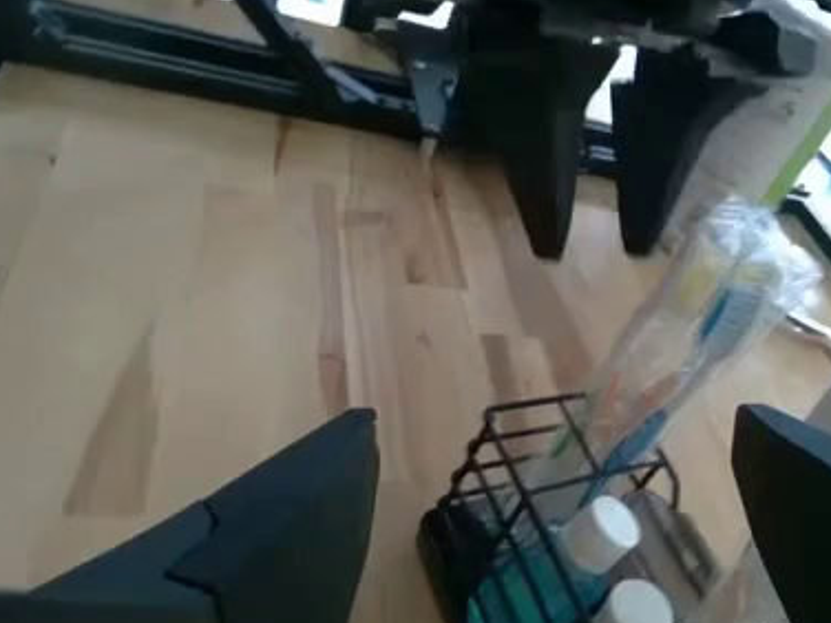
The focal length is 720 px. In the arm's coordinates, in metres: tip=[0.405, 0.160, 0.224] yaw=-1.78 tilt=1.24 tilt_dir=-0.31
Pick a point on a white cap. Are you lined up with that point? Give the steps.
White cap: pixel (602, 529)
Spot straight below the gripper: below the image
Gap right in the image ≈ 0.066 m
Gap up in the image ≈ 0.075 m
Image right, in the arm's axes = (cos(yaw), sin(yaw)) = (cos(-1.78), sin(-1.78)) = (-0.208, -0.978)
Image up, in the arm's axes = (-sin(yaw), cos(yaw)) = (0.978, -0.208)
Move = gap right × image right + gap up × image up = 0.066 × (-0.208, -0.978) + 0.075 × (0.978, -0.208) = (0.060, -0.080) m
Goal = tip + move = (0.405, 0.160) + (0.060, -0.080) = (0.465, 0.080) m
Distance to move = √(0.060² + (-0.080)²) = 0.100 m
Lined up (within 0.02 m)? 0.100 ≥ 0.02, so no
